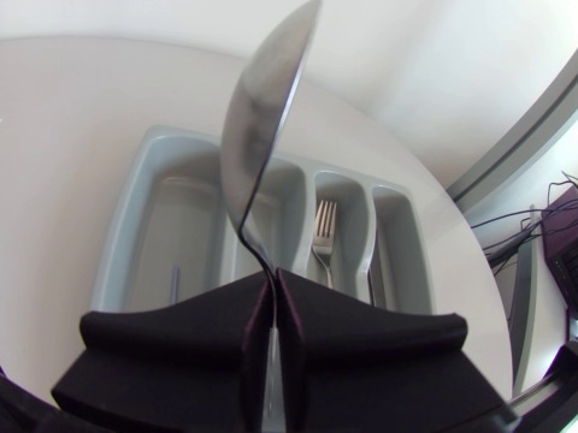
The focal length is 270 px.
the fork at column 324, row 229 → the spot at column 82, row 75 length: 41.6 centimetres
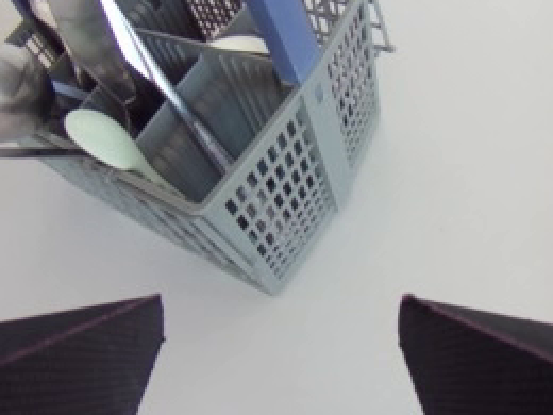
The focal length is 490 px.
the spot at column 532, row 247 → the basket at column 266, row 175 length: 16.2 centimetres
